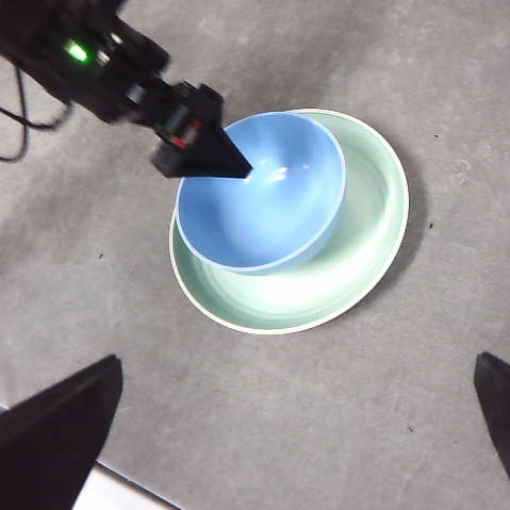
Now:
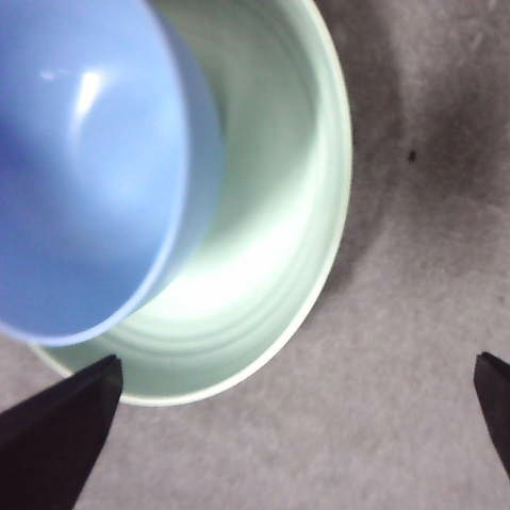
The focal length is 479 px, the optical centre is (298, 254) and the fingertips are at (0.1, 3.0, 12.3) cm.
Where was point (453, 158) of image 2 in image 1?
[451, 226]
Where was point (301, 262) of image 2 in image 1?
[369, 271]
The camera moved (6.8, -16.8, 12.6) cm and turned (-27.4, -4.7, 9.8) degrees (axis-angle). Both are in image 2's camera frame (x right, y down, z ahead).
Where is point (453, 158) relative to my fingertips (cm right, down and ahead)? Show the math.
Same point in image 1: (451, 226)
Lens distortion: small
Without the rotation = (451, 226) rotated by (27.4, 4.7, -9.8) degrees = (497, -74)
Shift in y = -74 - 158 = -232 px
Pixels from centre = -74 - 254 = -328 px
Depth = (focal length * move down - pixels from centre * move ahead) / shift = (479 * (-16.8) - (-328) * 12.6) / (-232) = (-8047.2 - (-4132.8)) / (-232) = -3914.4 / (-232) = 16.9 cm
Right of the camera = (x - centre x) * depth / focal length = (453 - 298) * 16.9 / 479 = 5.5 cm
Down from the camera = (y - centre y) * depth / focal length = (158 - 254) * 16.9 / 479 = -3.4 cm
Offset = (right, down, depth) - fingertips = (5.5, -3.4, 16.9) - (0.1, 3.0, 12.3) = (5.4, -6.4, 4.6) cm
If I closed now, would that point be between the fingertips? no
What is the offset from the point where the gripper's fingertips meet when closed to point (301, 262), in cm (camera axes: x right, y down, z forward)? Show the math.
Same point in image 1: (369, 271)
Lens distortion: small
Without the rotation = (369, 271) rotated by (27.4, 4.7, -9.8) degrees = (401, 7)
Shift in y = 7 - 262 = -255 px
Pixels from centre = 7 - 254 = -247 px
Depth = (focal length * move down - pixels from centre * move ahead) / shift = (479 * (-16.8) - (-247) * 12.6) / (-255) = (-8047.2 - (-3112.2)) / (-255) = -4935 / (-255) = 19.4 cm
Right of the camera = (x - centre x) * depth / focal length = (301 - 298) * 19.4 / 479 = 0.1 cm
Down from the camera = (y - centre y) * depth / focal length = (262 - 254) * 19.4 / 479 = 0.3 cm
Offset = (right, down, depth) - fingertips = (0.1, 0.3, 19.4) - (0.1, 3.0, 12.3) = (0.0, -2.7, 7.1) cm
If I closed now, would that point be between the fingertips? no
